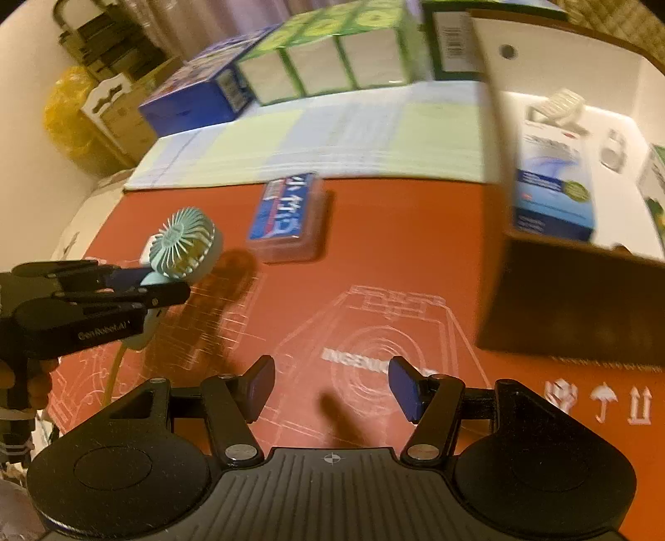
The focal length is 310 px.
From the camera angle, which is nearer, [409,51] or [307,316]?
[307,316]

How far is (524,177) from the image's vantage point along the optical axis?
0.184 metres

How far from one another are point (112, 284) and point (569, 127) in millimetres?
449

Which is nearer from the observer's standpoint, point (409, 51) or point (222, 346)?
point (222, 346)

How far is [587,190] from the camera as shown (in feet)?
0.534

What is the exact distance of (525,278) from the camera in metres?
0.102

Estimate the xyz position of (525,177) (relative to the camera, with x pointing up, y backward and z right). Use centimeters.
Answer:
(7.9, -18.3, 13.9)

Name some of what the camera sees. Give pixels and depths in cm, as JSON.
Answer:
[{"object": "fan", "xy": [182, 244], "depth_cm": 21.8}]

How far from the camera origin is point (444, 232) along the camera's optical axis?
0.773 ft

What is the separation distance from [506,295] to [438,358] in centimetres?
8.4

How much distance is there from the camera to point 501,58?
10.09 inches

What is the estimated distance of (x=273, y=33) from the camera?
16.12 inches

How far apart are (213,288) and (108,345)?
0.531 feet

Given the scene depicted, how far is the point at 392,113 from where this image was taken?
33.0 centimetres

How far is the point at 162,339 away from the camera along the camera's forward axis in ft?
0.878

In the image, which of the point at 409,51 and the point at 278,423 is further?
the point at 409,51

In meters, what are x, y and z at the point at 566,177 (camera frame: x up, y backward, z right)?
(0.082, -0.172, 0.175)

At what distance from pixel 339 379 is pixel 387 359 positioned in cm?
3.4
